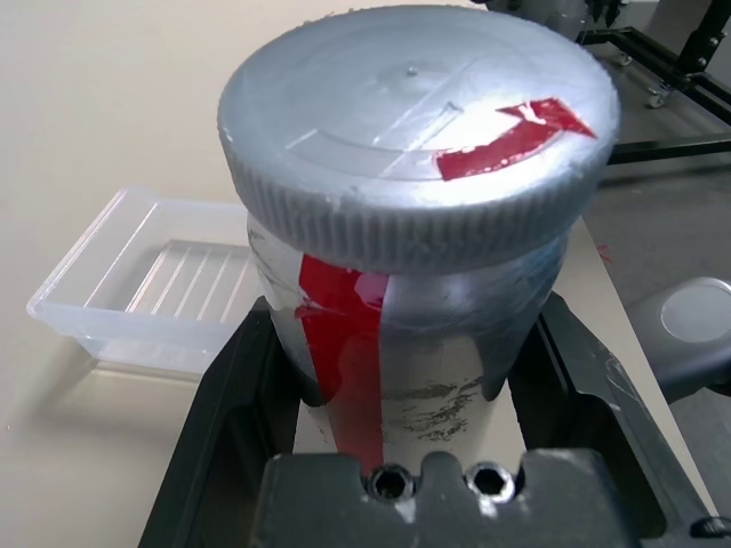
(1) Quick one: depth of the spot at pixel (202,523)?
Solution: 6.9 cm
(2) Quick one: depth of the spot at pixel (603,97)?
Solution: 6.6 cm
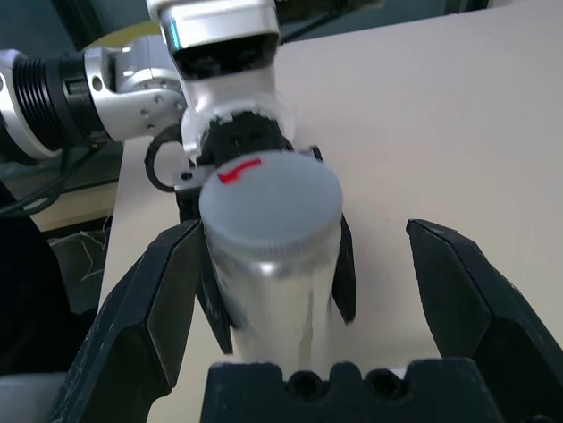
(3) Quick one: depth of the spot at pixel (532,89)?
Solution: 46.2 cm
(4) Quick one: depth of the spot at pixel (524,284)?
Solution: 26.9 cm
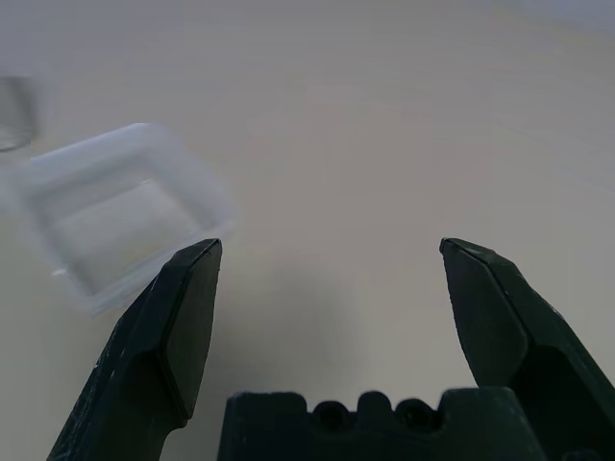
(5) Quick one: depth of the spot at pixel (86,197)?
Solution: 27.4 cm
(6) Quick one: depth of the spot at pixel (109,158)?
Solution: 28.0 cm
